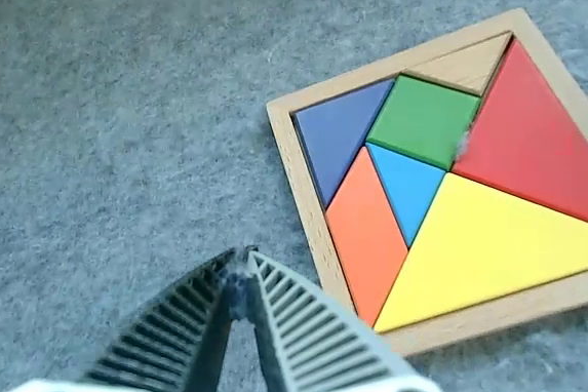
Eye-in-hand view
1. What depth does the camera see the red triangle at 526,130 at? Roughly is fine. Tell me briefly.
Looking through the camera, the red triangle at 526,130 is about 18 centimetres away.
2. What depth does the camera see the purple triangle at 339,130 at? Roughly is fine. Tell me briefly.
Looking through the camera, the purple triangle at 339,130 is about 20 centimetres away.
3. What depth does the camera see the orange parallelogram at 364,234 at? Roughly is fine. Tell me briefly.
Looking through the camera, the orange parallelogram at 364,234 is about 18 centimetres away.
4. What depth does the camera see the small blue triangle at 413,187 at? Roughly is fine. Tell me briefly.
Looking through the camera, the small blue triangle at 413,187 is about 18 centimetres away.
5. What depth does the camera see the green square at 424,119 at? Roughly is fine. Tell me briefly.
Looking through the camera, the green square at 424,119 is about 20 centimetres away.
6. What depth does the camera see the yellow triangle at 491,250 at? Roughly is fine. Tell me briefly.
Looking through the camera, the yellow triangle at 491,250 is about 17 centimetres away.
